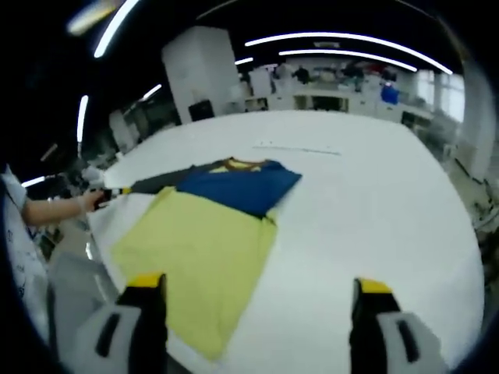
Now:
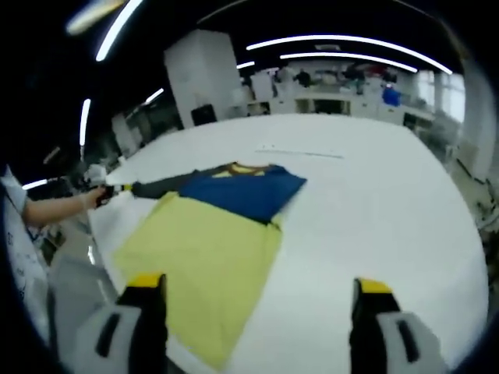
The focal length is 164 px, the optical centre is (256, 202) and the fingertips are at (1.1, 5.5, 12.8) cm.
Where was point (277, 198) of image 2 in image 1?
[273, 193]
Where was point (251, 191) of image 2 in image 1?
[247, 186]
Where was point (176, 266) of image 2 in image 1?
[174, 262]
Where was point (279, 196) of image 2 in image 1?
[275, 191]
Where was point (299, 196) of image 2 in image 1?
[294, 191]
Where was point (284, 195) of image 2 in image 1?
[280, 191]
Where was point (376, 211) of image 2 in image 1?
[372, 208]
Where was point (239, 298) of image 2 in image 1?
[235, 292]
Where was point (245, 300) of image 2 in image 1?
[240, 294]
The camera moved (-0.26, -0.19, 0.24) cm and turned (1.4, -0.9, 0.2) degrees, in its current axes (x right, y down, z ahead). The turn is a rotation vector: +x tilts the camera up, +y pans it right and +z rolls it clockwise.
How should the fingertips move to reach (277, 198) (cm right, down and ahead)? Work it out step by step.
Same point in image 1: (273, 193)
Lens distortion: small
With the camera's turn undone = (273, 193) rotated by (-1.4, 0.9, -0.2) degrees = (276, 197)
Disparity in x = 276 - 277 = -1 px, too small to triangulate
Depth by eye: about 31.6 cm
Right of the camera = (x - centre x) * depth / focal length = (277 - 256) * 31.6 / 164 = 4.0 cm
Down from the camera = (y - centre y) * depth / focal length = (198 - 202) * 31.6 / 164 = -0.8 cm
From the fingertips = (right, down, depth) - fingertips = (4.0, -0.8, 31.6) - (1.1, 5.5, 12.8) = (2.9, -6.3, 18.8) cm
Between the fingers? no
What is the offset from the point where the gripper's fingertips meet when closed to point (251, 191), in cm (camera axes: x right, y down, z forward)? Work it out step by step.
Same point in image 1: (247, 186)
Lens distortion: small
With the camera's turn undone = (247, 186) rotated by (-1.4, 0.9, -0.2) degrees = (250, 190)
Disparity in x = 250 - 251 = -1 px, too small to triangulate
Depth by eye: about 35.8 cm
Right of the camera = (x - centre x) * depth / focal length = (251 - 256) * 35.8 / 164 = -1.1 cm
Down from the camera = (y - centre y) * depth / focal length = (191 - 202) * 35.8 / 164 = -2.4 cm
From the fingertips = (right, down, depth) - fingertips = (-1.1, -2.4, 35.8) - (1.1, 5.5, 12.8) = (-2.2, -7.9, 23.0) cm
Between the fingers? no
